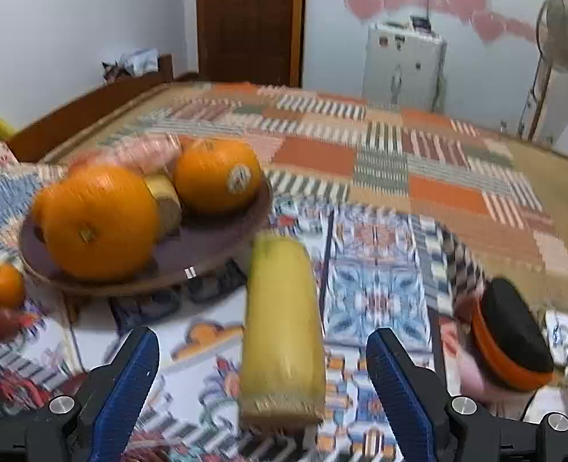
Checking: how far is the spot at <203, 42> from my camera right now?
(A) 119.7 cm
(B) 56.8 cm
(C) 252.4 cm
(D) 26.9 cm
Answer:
(C)
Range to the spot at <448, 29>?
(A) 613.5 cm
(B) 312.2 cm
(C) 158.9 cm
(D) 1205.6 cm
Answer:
(C)
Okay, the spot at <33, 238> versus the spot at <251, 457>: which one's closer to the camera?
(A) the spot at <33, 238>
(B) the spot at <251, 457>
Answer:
(B)
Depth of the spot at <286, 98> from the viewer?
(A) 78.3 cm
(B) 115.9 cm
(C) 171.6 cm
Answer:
(B)
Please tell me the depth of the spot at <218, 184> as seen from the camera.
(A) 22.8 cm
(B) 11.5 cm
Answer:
(A)
